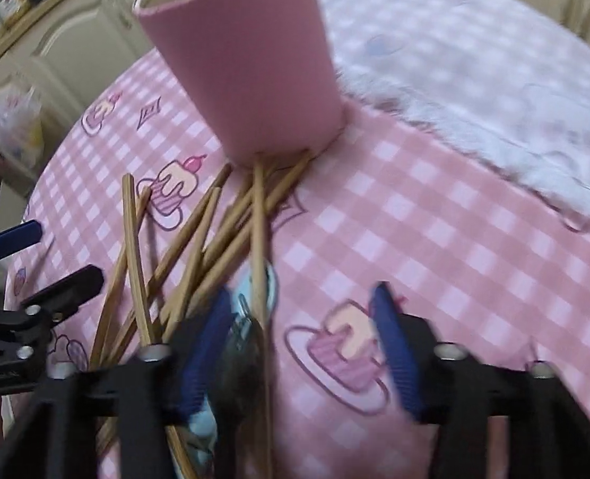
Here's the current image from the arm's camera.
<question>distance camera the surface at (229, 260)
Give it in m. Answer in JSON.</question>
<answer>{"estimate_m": 0.162}</answer>
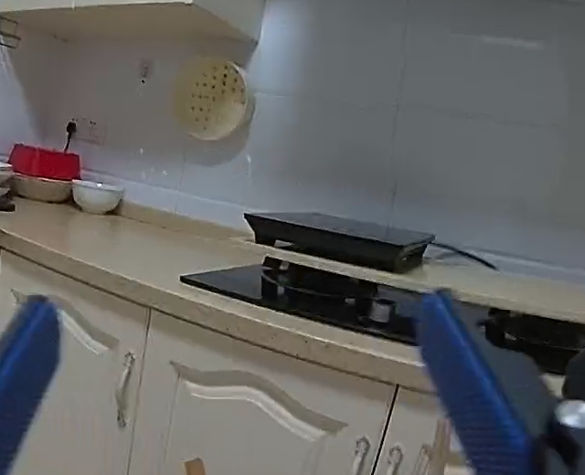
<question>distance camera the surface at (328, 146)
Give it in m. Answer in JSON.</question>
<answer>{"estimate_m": 1.362}</answer>
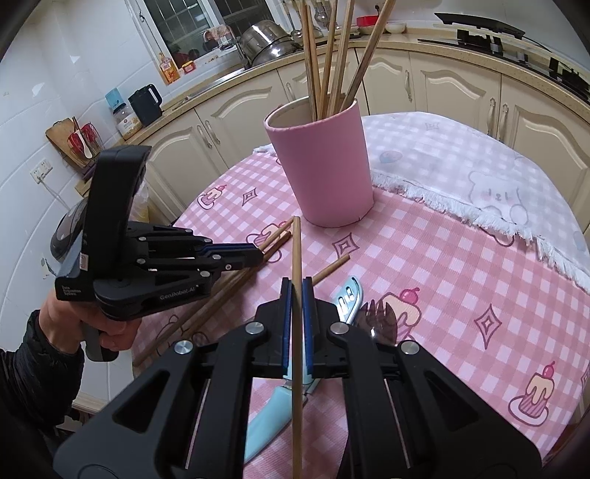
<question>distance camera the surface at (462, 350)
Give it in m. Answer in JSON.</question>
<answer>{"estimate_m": 0.110}</answer>
